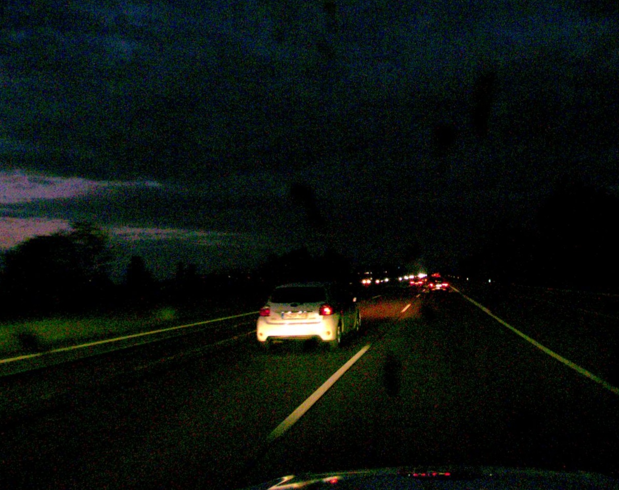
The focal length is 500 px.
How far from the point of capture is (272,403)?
6325mm

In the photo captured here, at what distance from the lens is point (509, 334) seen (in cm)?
1209

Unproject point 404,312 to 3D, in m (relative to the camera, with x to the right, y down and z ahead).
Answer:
(4.22, 2.88, 21.60)

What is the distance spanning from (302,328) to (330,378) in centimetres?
187

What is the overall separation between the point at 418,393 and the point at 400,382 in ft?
2.74

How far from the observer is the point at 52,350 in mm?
13220

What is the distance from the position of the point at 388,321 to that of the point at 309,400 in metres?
11.4

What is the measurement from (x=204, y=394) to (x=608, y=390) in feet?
17.5

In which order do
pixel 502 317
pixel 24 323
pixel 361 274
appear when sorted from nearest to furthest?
pixel 24 323 → pixel 502 317 → pixel 361 274

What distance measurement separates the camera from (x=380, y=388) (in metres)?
6.83

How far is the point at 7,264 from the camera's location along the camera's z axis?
1938 inches

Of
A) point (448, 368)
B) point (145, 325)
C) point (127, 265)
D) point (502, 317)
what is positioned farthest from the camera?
point (127, 265)

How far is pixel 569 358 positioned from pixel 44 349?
39.2ft

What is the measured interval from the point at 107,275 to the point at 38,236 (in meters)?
8.02

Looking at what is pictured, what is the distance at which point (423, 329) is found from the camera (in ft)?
47.2

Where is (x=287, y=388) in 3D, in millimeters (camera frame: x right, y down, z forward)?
(-247, 1980, 7286)

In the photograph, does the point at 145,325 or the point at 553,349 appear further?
the point at 145,325

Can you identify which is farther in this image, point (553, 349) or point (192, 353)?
point (192, 353)

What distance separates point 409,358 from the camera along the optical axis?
9.26 metres

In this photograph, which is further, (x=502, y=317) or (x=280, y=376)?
(x=502, y=317)

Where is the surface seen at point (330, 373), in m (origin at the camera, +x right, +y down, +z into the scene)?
(0.39, 2.03, 8.21)

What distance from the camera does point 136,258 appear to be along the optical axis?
62.4 meters

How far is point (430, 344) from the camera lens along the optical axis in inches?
437
